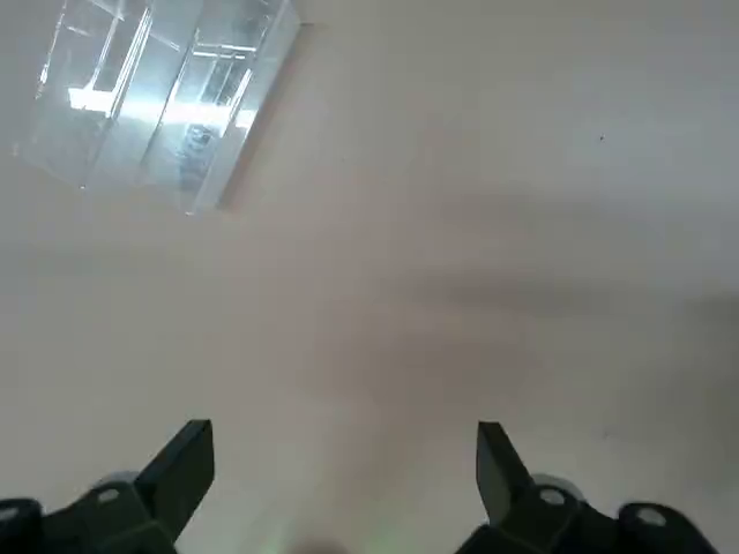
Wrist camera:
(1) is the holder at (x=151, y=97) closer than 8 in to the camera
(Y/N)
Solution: N.
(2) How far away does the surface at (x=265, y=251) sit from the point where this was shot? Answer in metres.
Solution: Approx. 0.553 m.
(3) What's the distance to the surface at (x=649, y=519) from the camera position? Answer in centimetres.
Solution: Approx. 8.8 cm.
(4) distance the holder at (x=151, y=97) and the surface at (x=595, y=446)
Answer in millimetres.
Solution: Approx. 715 mm.
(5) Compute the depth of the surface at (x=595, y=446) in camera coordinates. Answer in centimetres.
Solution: Approx. 60.9 cm.
